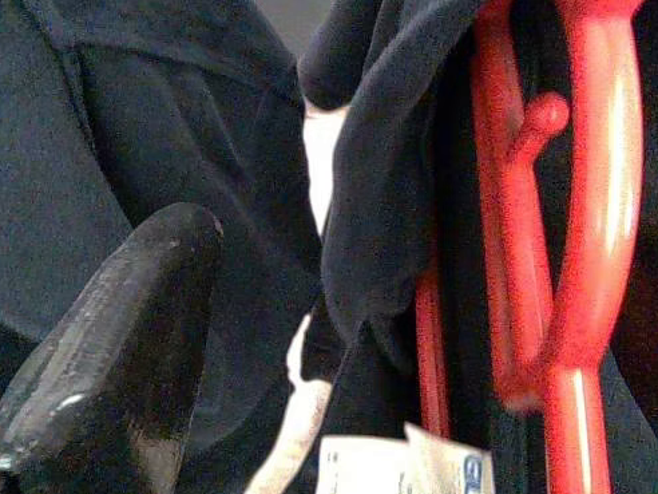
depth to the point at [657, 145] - 88 mm.
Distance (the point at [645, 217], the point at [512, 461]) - 45 mm.
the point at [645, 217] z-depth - 84 mm.
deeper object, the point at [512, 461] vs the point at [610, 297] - The point at [512, 461].
